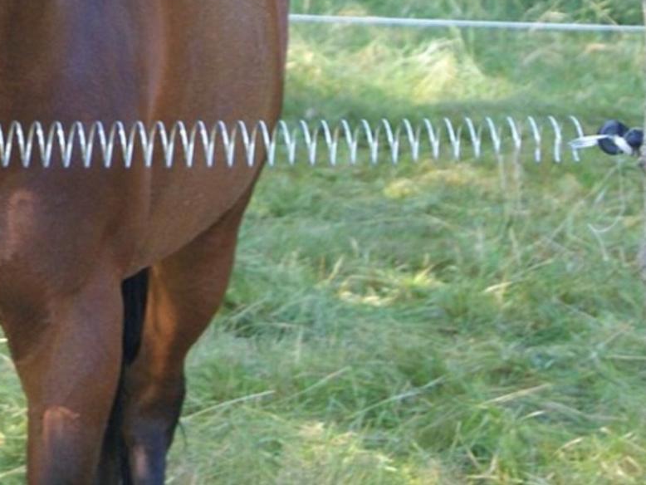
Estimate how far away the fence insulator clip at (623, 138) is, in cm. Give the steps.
Endpoints: (597, 141), (643, 141)
True size: about 6.9 cm
Apparent size = 643 - 597 = 46 px
Focal length: about 3350 px
Distance = focal length * true size / apparent size = 3350 * 6.9 / 46 = 502.5 cm
